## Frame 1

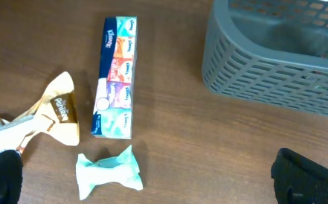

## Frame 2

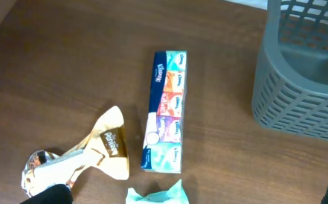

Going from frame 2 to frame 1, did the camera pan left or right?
right
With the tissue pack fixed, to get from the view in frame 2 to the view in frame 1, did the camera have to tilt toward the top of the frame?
no
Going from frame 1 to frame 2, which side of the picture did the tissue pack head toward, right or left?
right
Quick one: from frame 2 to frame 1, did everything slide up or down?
up
